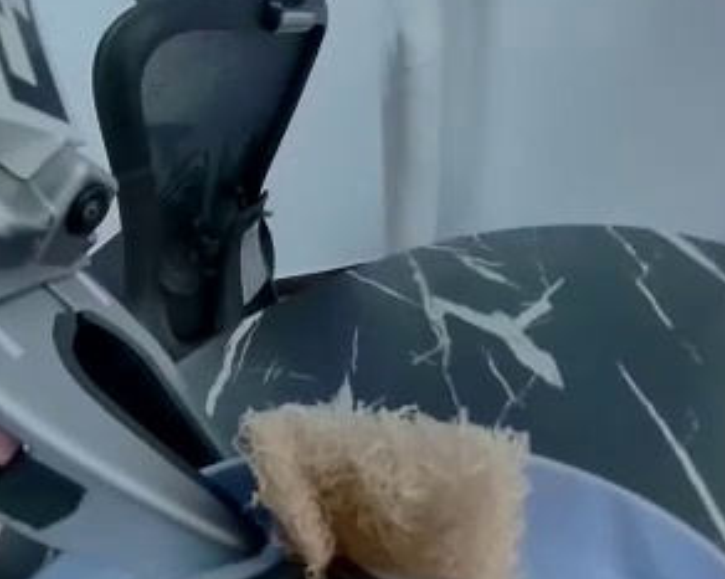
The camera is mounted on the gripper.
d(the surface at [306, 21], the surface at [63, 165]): 0.51 m.
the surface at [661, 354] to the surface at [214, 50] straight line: 0.52 m.
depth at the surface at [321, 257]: 1.05 m.
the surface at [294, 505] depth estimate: 0.09 m.
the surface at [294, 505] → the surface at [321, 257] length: 0.98 m.
